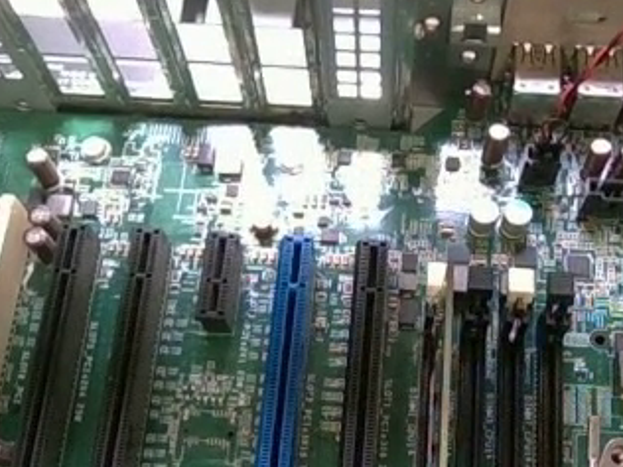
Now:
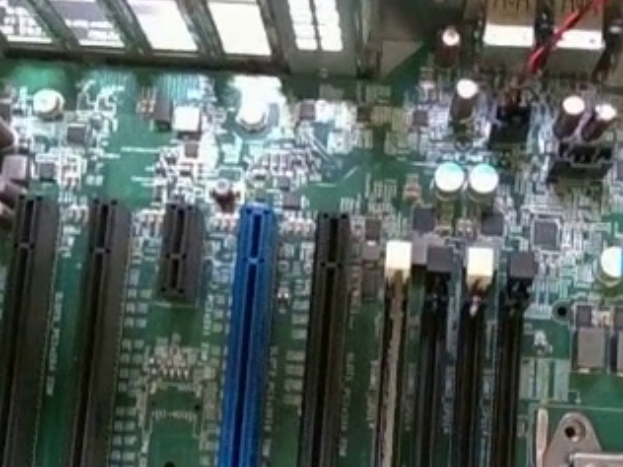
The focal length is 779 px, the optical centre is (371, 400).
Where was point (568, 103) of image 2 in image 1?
[596, 144]
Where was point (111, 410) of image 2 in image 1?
[141, 437]
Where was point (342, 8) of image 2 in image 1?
[384, 53]
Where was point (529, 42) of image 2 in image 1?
[556, 90]
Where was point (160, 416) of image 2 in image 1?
[192, 443]
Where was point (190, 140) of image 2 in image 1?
[231, 182]
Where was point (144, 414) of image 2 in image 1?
[176, 441]
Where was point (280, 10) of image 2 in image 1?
[326, 56]
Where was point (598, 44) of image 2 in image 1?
[620, 93]
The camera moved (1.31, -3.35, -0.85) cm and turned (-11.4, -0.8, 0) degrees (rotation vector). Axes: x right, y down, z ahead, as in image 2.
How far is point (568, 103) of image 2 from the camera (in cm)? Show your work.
In image 1: (596, 144)
Lens distortion: small
Without the rotation = (596, 144) rotated by (11.4, 0.8, 0) degrees = (629, -44)
Disparity in y = -44 - 103 = -147 px
Pixels from centre = -44 - 400 = -444 px
Depth = (focal length · move down - pixels from centre · move ahead) / disparity = (779 · (-3.35) - (-444) · (-0.85)) / (-147) = (-2609.65 - 377.4) / (-147) = -2987.05 / (-147) = 20.3 cm
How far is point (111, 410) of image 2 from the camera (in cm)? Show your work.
In image 1: (141, 437)
Lens distortion: small
Without the rotation = (141, 437) rotated by (11.4, 0.8, 0) degrees = (150, 281)
Disparity in y = 281 - 410 = -129 px
Pixels from centre = 281 - 400 = -119 px
Depth = (focal length · move down - pixels from centre · move ahead) / disparity = (779 · (-3.35) - (-119) · (-0.85)) / (-129) = (-2609.65 - 101.15) / (-129) = -2710.8 / (-129) = 21.0 cm
